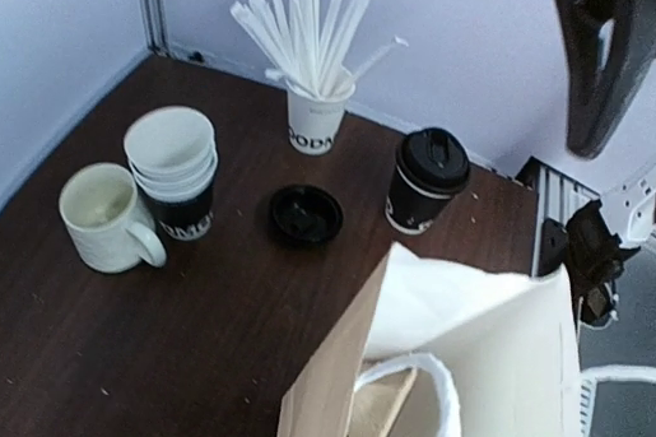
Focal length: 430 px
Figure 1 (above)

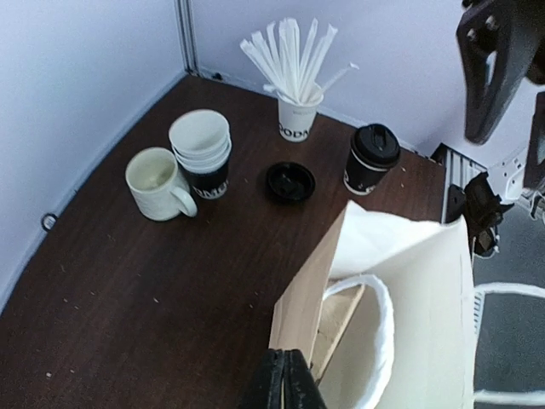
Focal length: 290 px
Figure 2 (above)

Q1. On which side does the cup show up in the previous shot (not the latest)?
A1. Right

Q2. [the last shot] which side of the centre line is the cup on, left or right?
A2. Right

